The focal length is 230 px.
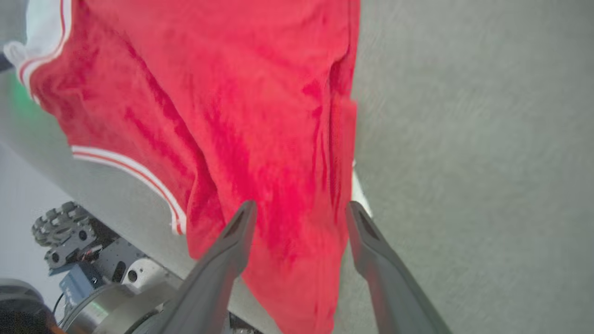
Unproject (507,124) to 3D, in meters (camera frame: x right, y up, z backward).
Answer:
(0.155, 0.031, -0.162)

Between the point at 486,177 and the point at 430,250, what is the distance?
0.223 feet

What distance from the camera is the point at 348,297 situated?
184 millimetres

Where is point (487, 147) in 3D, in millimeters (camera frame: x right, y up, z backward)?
(141, 14, -164)

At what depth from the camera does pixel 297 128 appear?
0.577 ft

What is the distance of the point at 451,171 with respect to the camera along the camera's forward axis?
0.169m

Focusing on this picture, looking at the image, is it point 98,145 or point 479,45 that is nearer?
point 479,45

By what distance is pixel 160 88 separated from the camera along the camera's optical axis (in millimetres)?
200

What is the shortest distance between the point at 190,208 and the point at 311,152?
109 mm

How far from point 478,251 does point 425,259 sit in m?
0.039

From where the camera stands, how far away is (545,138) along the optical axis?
0.158m

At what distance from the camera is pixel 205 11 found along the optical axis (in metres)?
0.185

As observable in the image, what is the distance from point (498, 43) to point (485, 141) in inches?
2.94

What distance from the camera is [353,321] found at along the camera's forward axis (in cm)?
18.4

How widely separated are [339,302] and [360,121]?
0.147 metres

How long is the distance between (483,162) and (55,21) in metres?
0.418

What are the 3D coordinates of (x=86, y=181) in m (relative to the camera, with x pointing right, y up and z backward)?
(-0.225, -0.016, -0.238)

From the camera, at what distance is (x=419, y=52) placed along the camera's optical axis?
0.560ft

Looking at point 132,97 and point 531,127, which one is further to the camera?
point 132,97

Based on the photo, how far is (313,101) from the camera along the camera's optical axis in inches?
6.81
